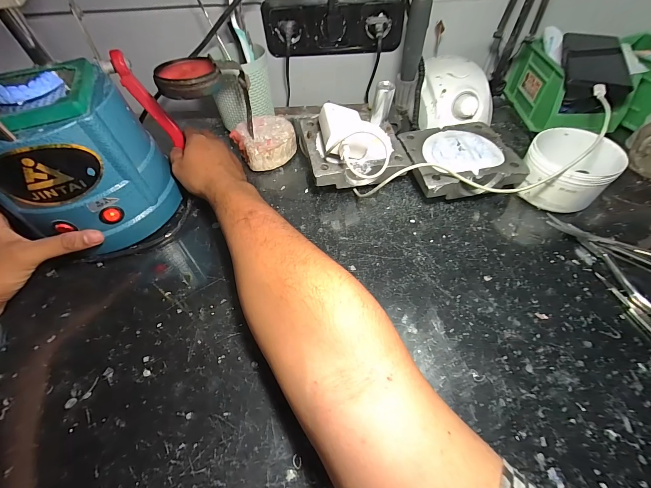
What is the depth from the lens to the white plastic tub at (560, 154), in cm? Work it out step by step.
Edges: (523, 160), (628, 160)
Actual span parallel to the image plane ≈ 13.0 cm
Span in pixels = 628 - 523 = 105 px
Focal length ≈ 290 px
Depth = focal length * actual span / span in pixels = 290 * 13.0 / 105 = 35.9 cm
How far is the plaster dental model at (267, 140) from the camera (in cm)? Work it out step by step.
Edges: (229, 136), (295, 136)
Actual span parallel to the image plane ≈ 10.2 cm
Span in pixels = 295 - 229 = 66 px
Depth = focal length * actual span / span in pixels = 290 * 10.2 / 66 = 44.8 cm
